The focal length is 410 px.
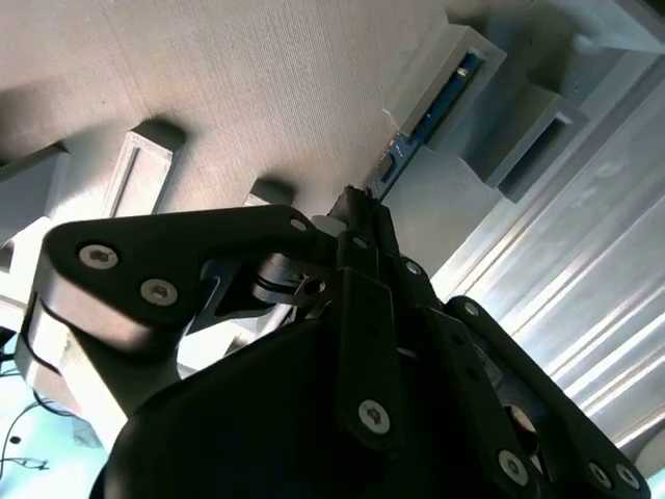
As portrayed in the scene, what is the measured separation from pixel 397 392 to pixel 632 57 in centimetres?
15.1

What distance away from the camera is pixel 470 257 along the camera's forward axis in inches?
7.39

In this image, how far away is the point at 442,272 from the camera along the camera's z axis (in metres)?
0.192

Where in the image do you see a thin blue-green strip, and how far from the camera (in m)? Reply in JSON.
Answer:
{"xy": [430, 109], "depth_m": 0.127}

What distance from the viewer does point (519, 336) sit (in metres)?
0.212

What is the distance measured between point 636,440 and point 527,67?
23.8cm

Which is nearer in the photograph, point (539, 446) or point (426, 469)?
point (426, 469)

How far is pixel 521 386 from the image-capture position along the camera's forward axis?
0.102 metres

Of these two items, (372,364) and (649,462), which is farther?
(649,462)

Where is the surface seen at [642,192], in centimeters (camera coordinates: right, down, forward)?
(13.1, -2.3, 17.1)

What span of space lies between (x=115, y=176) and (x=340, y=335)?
0.116 m

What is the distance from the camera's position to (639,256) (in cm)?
18.7

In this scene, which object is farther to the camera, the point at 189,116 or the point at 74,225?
the point at 189,116

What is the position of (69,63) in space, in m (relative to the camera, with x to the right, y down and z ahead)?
(-0.091, -0.063, 0.141)

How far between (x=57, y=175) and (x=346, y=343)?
146 millimetres

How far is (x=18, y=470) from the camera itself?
146.8 cm

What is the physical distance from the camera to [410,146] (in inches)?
5.74

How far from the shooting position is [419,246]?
0.179 meters
